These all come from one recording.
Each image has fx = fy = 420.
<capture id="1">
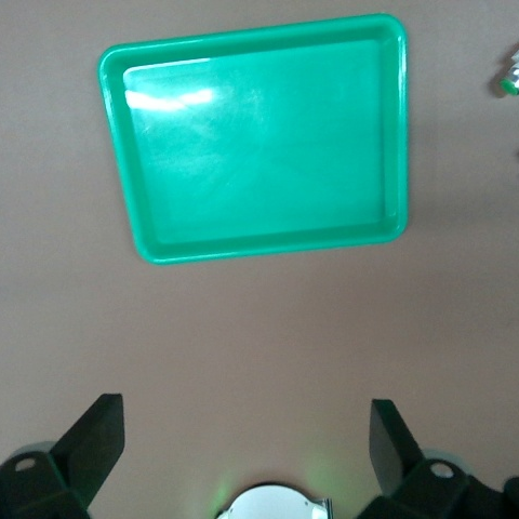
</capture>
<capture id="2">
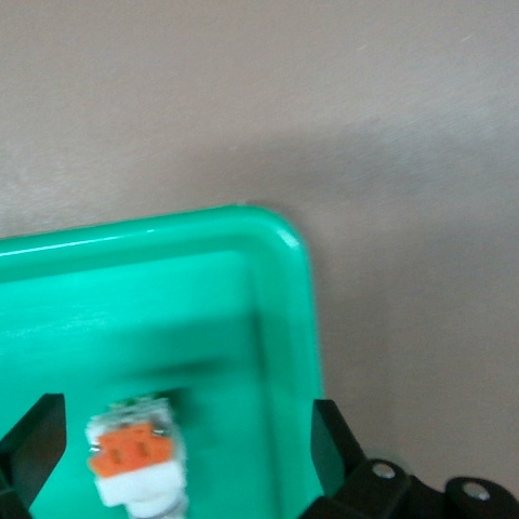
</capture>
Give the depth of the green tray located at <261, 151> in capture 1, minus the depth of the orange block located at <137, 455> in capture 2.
32.6 centimeters
